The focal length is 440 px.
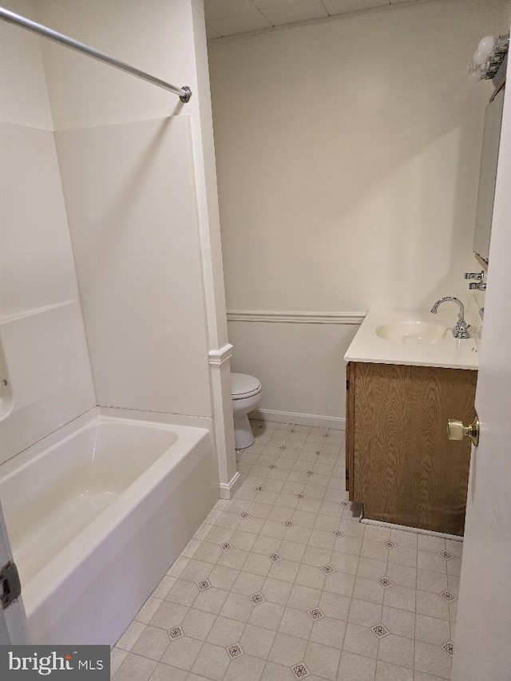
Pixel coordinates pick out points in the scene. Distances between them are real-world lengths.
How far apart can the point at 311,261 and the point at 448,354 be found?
3.85 feet

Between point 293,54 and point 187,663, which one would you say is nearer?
point 187,663

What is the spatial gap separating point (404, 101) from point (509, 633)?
2.47 m

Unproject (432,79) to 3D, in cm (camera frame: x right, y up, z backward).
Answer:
(93, 137, -229)

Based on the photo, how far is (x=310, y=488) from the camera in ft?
7.84

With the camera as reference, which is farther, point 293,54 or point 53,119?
point 293,54

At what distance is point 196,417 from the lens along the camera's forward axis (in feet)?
7.33

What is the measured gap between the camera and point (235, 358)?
3203mm

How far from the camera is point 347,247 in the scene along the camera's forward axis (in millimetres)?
2682

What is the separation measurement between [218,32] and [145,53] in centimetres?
87

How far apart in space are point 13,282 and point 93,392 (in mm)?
755

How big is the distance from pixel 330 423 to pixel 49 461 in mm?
1793

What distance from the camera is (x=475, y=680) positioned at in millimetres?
876

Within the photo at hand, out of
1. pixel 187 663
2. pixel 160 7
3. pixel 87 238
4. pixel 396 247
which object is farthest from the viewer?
pixel 396 247

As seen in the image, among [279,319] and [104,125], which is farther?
[279,319]

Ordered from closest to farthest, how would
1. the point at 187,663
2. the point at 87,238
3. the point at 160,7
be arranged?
the point at 187,663 < the point at 160,7 < the point at 87,238

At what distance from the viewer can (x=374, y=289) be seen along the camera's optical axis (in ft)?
8.82

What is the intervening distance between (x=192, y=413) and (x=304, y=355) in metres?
1.03

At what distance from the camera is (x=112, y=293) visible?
7.27 ft

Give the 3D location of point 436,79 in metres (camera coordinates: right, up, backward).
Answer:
(0.95, 1.37, -2.28)

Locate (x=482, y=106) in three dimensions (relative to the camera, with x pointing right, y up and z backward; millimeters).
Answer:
(1161, 1195, -2227)

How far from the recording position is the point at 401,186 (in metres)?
2.48

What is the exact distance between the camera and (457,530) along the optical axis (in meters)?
1.97
